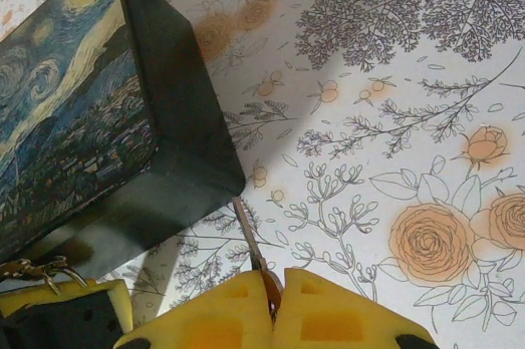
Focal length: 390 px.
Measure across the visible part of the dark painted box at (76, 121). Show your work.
Physical size ~ 18.9 cm
Edges: (18, 27), (152, 246)
Size in pixels = sqrt((152 - 18)**2 + (246 - 27)**2) = 257 px
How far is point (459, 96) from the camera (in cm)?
20.9
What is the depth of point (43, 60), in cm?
25.6
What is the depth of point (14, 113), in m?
0.25
